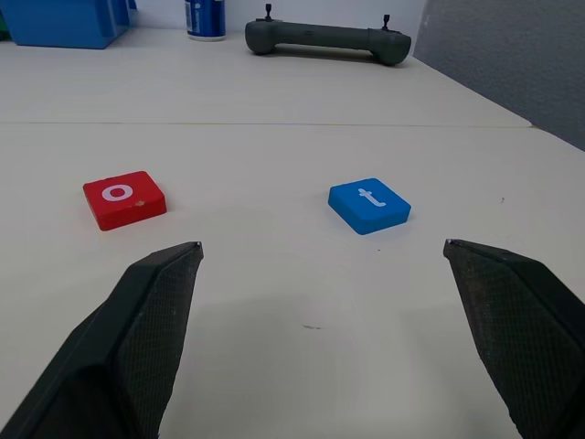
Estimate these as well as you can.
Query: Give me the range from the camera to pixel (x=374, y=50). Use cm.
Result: Roughly 50.9 centimetres.
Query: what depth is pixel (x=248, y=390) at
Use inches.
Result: Roughly 4.3 inches.
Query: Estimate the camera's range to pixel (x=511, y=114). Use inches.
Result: Roughly 15.4 inches.
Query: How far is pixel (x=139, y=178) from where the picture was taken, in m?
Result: Roughly 0.193 metres.
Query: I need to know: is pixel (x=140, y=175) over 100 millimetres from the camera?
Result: Yes.
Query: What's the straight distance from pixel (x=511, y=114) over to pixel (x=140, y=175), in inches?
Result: Roughly 15.4 inches.
